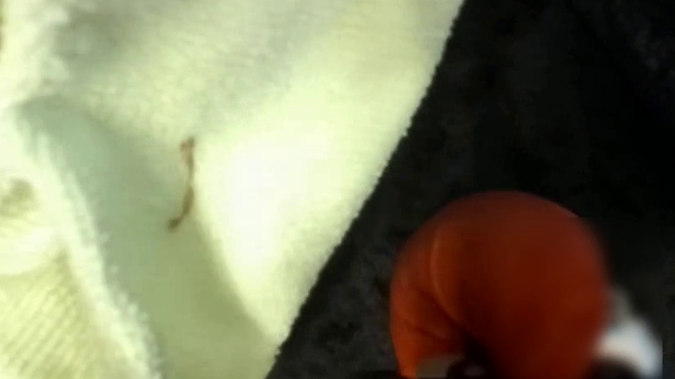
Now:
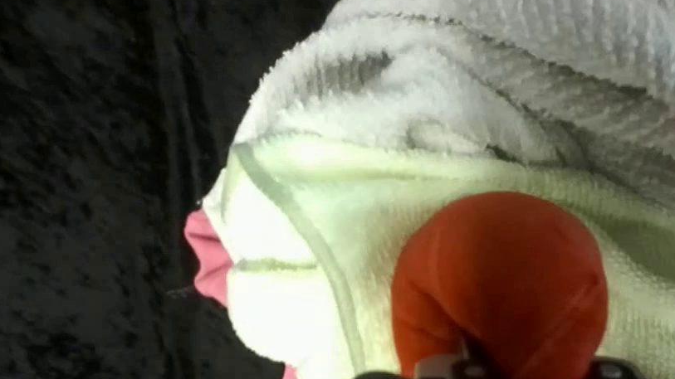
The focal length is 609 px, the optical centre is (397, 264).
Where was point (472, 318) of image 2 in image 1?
moved
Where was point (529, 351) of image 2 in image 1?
moved
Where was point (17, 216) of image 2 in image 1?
out of view
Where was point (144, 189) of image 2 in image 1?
out of view
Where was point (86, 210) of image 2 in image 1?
out of view
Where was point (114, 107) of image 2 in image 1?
out of view
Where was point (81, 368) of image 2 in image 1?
out of view
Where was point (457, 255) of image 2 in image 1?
moved
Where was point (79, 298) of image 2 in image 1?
out of view
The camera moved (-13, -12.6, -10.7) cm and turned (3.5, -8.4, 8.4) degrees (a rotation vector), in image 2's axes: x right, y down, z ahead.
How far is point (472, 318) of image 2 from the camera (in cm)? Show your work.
Same point in image 1: it moved, so can't triangulate
Estimated depth ≈ 13.8 cm
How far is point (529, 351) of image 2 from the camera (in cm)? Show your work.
Same point in image 1: it moved, so can't triangulate
Estimated depth ≈ 13.0 cm
